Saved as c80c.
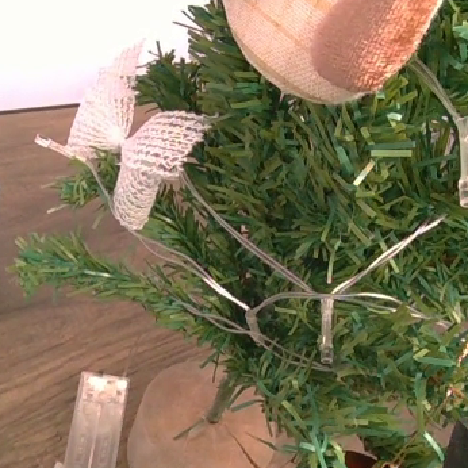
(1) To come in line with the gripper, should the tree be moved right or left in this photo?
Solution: left
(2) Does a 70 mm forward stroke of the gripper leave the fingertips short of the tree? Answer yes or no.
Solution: yes
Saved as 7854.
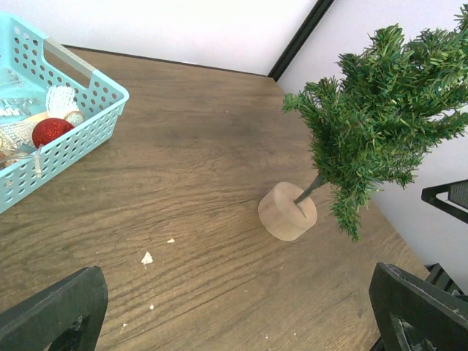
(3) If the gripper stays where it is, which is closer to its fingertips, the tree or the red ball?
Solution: the tree
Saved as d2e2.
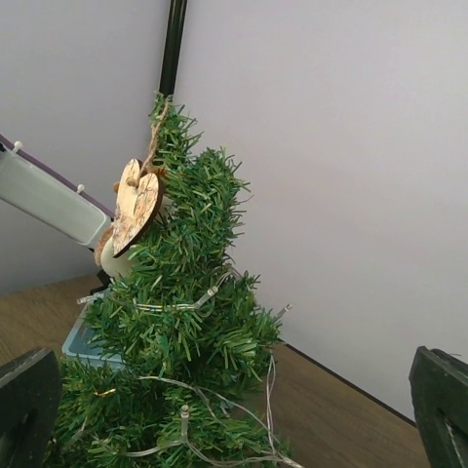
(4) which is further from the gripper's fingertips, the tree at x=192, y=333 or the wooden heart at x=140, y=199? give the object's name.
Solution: the wooden heart
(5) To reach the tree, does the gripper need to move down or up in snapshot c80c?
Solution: up
